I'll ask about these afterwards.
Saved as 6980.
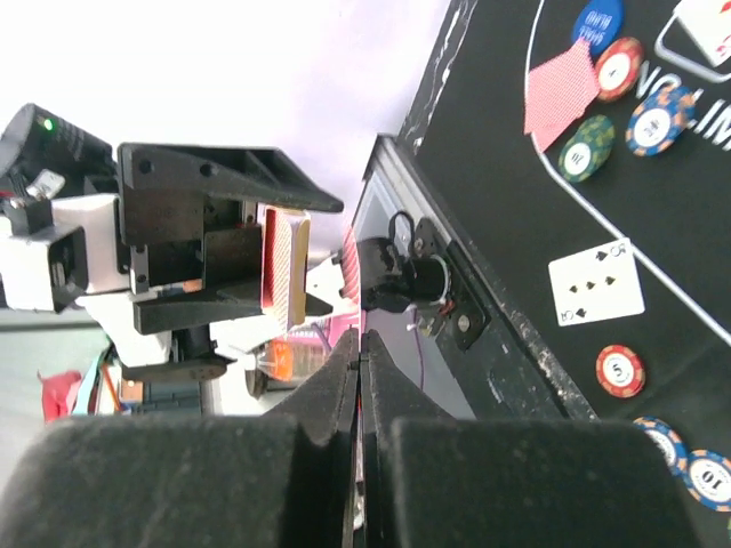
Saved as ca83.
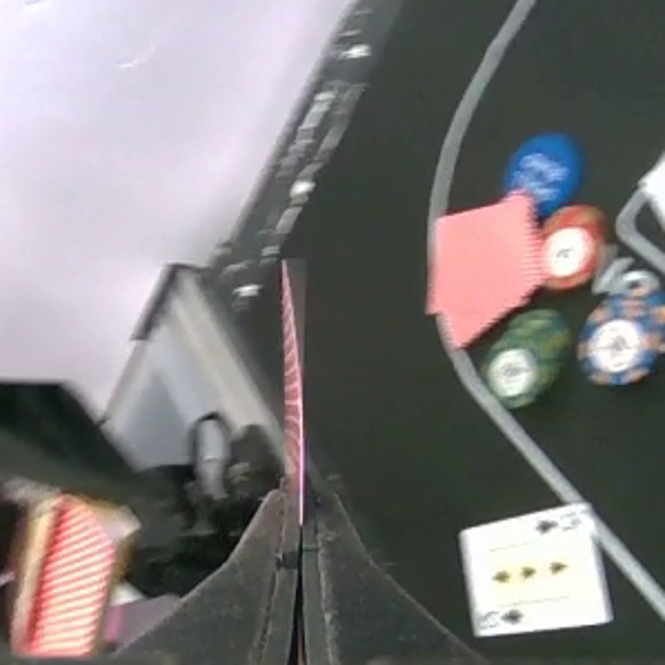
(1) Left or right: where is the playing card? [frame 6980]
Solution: right
